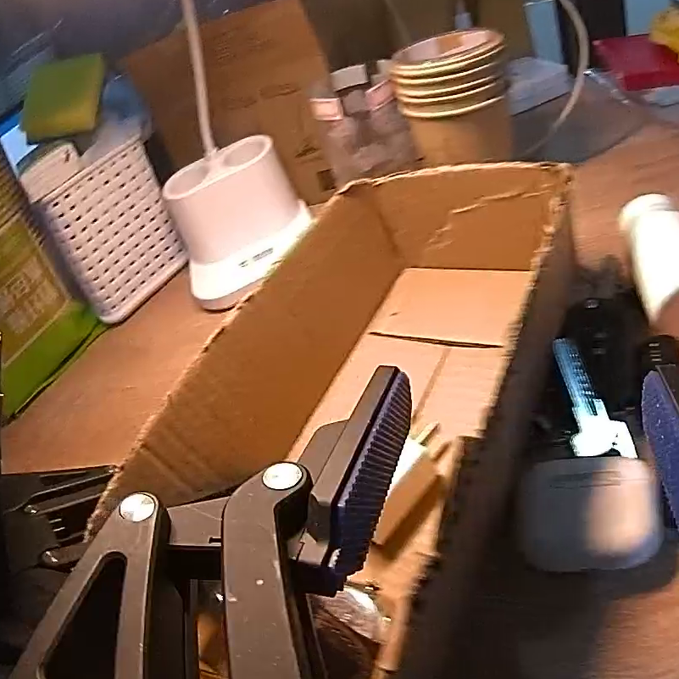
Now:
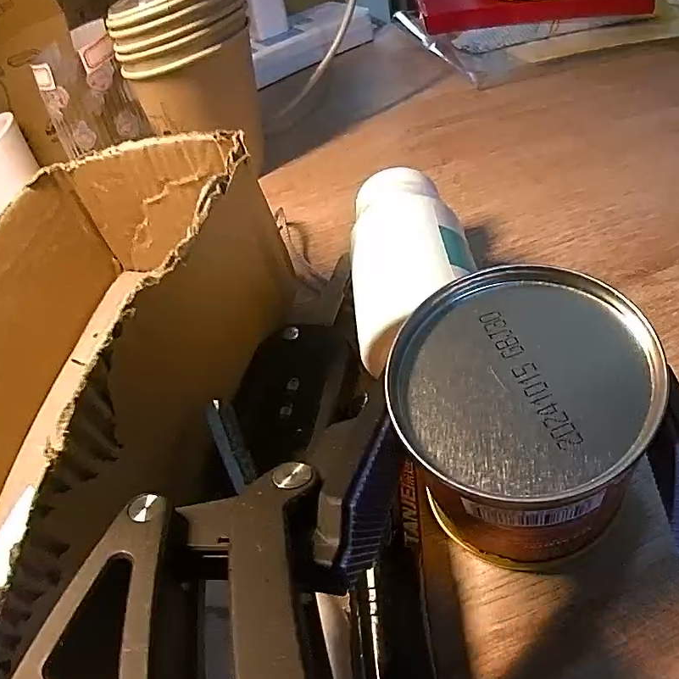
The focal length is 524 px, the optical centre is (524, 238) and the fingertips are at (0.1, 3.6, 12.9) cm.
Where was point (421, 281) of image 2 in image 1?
out of view
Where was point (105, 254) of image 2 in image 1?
[394, 252]
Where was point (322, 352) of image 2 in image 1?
[618, 315]
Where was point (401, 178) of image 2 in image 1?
[654, 201]
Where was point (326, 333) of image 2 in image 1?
[612, 304]
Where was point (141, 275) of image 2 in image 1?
[435, 270]
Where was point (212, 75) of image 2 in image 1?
[487, 119]
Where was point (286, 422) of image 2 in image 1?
[601, 357]
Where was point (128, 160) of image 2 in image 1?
[444, 179]
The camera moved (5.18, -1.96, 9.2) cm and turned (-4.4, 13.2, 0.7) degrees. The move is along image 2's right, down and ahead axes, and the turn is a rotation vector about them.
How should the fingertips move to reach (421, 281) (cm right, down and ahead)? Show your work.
Match in image 1: out of view, so can't triangulate
Depth by eye ≈ 14.6 cm
Right of the camera = (x - centre x) × depth / focal length = (421 - 524) × 14.6 / 524 = -2.9 cm
Down from the camera = (y - centre y) × depth / focal length = (281 - 238) × 14.6 / 524 = 1.2 cm
From the fingertips = (right, down, depth) - fingertips = (-2.9, 1.2, 14.6) - (0.1, 3.6, 12.9) = (-3.0, -2.4, 1.7) cm
Between the fingers? no
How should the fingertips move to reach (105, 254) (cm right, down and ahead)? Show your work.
Match in image 1: (394, 252)
Lens distortion: too large to triangulate
Depth by eye ≈ 18.7 cm
Right of the camera ≈ -19.7 cm
Down from the camera ≈ 0.8 cm
From the fingertips = (right, down, depth) - fingertips = (-19.7, 0.8, 18.7) - (0.1, 3.6, 12.9) = (-19.8, -2.8, 5.8) cm
Between the fingers? no
